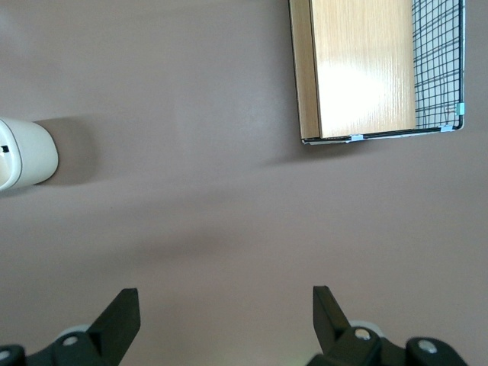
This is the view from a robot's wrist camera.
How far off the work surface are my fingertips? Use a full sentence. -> To bring its tips level with the work surface, the hand must descend 48.3 centimeters.
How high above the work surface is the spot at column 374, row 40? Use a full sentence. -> The spot at column 374, row 40 is 15.4 centimeters above the work surface.
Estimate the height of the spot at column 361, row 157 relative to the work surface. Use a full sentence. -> The spot at column 361, row 157 is 0.0 centimeters above the work surface.
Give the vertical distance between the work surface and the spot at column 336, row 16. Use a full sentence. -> The spot at column 336, row 16 is 15.6 centimeters above the work surface.
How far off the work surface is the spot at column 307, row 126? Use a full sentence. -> Measured up from the work surface, the spot at column 307, row 126 is at 2.0 centimeters.
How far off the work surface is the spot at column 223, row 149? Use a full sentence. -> Measured up from the work surface, the spot at column 223, row 149 is at 0.0 centimeters.
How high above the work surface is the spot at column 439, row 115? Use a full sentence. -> Measured up from the work surface, the spot at column 439, row 115 is at 20.8 centimeters.
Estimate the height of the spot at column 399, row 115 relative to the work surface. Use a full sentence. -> The spot at column 399, row 115 is 15.5 centimeters above the work surface.
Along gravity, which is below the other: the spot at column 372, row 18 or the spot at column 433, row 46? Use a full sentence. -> The one that's lower is the spot at column 372, row 18.
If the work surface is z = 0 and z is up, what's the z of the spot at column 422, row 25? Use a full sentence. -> Measured up from the work surface, the spot at column 422, row 25 is at 17.0 centimeters.
